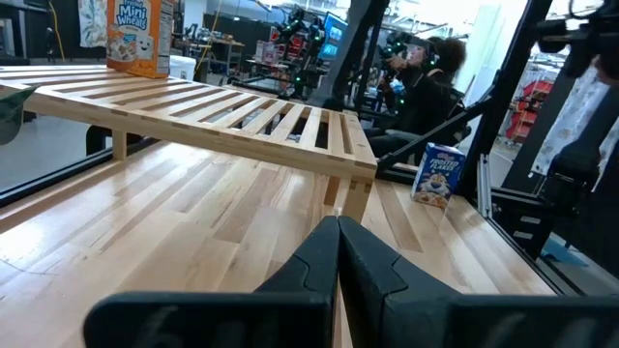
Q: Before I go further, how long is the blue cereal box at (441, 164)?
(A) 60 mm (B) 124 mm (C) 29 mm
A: B
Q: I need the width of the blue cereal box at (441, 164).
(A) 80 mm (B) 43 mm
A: A
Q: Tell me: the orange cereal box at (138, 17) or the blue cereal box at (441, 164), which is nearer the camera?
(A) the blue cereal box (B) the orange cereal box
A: B
